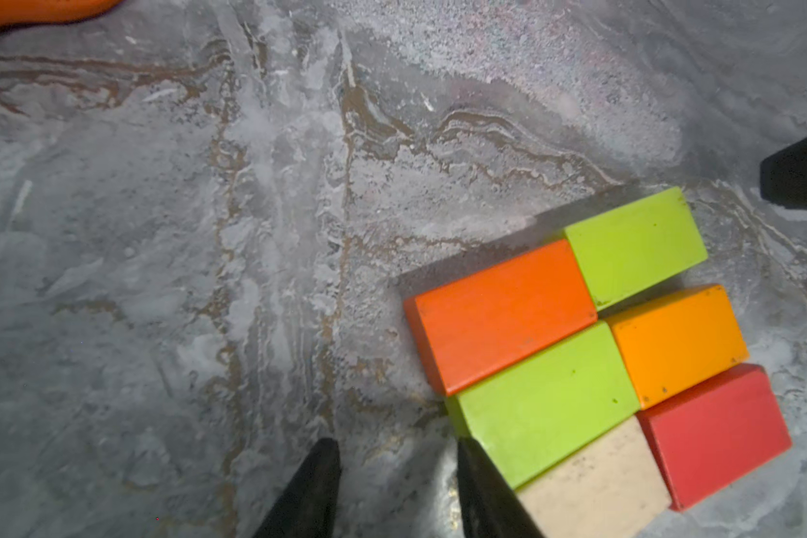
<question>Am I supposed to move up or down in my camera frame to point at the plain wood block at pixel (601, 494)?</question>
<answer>Down.</answer>
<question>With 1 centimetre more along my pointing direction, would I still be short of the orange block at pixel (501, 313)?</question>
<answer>Yes.</answer>
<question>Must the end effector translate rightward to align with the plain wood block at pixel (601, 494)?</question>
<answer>Yes.</answer>
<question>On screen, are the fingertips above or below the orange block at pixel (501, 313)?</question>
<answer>Below.</answer>
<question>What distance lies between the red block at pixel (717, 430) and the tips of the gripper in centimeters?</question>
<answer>10.6 centimetres.</answer>
